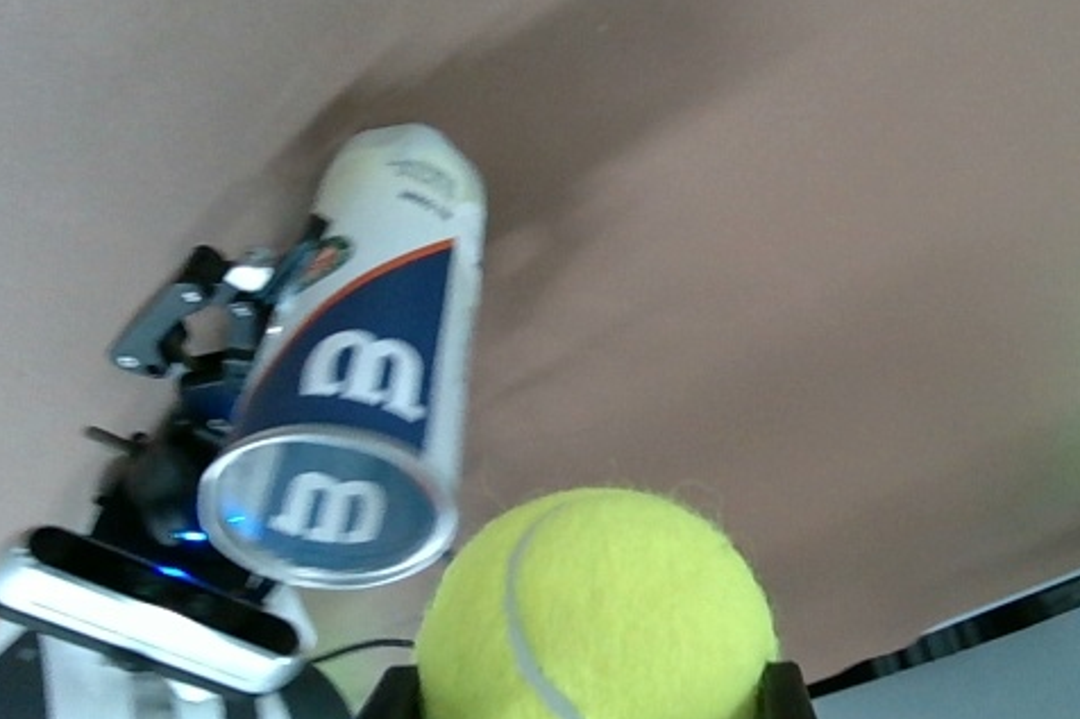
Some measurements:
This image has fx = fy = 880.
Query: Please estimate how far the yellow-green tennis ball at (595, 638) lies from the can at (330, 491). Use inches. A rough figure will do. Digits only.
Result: 9
